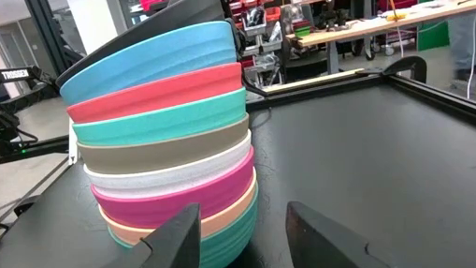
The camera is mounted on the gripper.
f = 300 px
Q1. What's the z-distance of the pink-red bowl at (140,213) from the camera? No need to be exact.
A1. 22 cm from the camera.

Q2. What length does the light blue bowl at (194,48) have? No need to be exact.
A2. Probably 12 cm.

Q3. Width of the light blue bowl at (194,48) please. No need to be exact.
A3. 2 cm wide.

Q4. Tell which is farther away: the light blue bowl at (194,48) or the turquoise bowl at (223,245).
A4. The turquoise bowl is further.

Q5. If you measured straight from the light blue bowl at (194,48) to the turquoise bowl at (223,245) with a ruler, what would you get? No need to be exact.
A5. roughly 15 cm

